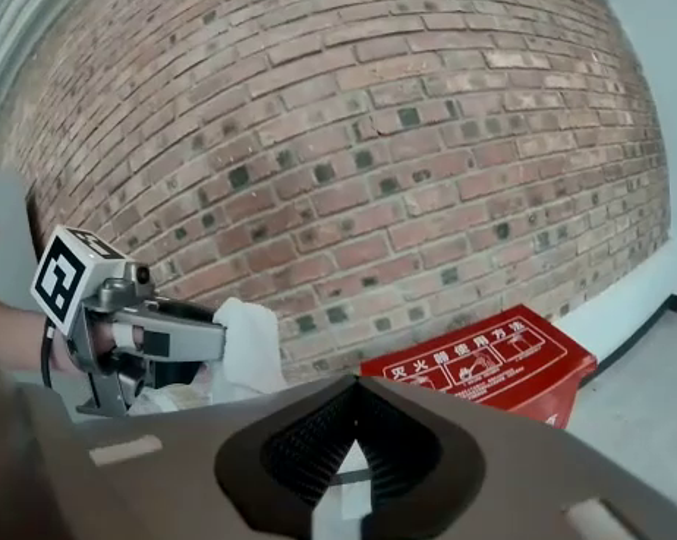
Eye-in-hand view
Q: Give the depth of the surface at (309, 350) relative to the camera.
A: 53.0 centimetres
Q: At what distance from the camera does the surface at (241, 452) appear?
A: 4.3 centimetres
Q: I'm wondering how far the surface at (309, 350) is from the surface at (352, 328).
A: 12.2 centimetres
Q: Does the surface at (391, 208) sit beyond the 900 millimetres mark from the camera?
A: nope
